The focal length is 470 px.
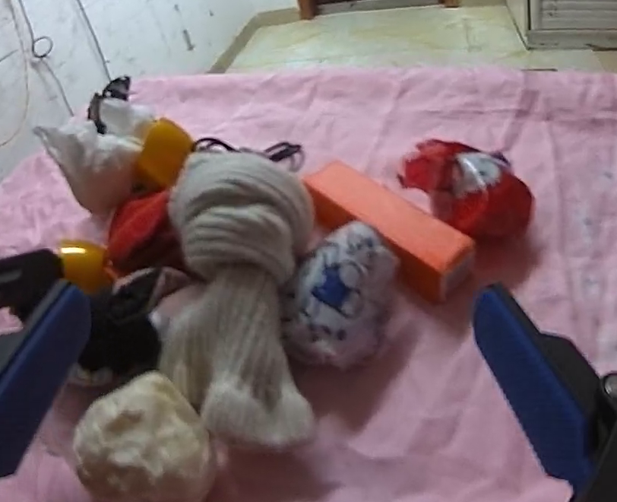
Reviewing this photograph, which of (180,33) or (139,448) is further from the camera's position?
(180,33)

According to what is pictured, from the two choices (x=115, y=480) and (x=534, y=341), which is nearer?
(x=534, y=341)

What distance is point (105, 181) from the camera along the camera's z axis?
9.18 inches

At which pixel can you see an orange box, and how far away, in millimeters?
(389, 230), 202 millimeters

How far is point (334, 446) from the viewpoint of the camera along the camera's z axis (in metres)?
0.16

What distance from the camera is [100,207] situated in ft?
0.79

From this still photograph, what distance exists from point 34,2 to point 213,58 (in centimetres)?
112.5

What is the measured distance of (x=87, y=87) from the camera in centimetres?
131.2

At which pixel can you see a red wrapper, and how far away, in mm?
(473,187), 201 mm

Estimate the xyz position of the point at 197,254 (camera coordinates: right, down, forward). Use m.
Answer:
(-0.042, 0.002, 0.175)

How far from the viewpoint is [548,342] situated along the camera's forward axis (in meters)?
0.09

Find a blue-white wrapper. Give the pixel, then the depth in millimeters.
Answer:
(339, 299), 170 millimeters

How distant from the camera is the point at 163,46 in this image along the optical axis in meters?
1.70

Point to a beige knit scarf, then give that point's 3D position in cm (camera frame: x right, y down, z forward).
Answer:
[235, 245], at (-2.6, -0.2, 16.8)

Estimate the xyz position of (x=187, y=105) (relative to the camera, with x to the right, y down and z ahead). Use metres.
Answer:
(-0.101, -0.120, 0.368)

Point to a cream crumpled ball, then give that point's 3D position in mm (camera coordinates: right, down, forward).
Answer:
[143,449], at (-52, 68, 138)

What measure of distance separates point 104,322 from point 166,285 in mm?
32

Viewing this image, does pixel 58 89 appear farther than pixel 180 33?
No

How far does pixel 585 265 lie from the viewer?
189mm

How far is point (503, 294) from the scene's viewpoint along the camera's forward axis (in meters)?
0.11

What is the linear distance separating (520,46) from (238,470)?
2127 millimetres

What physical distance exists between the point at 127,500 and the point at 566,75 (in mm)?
339
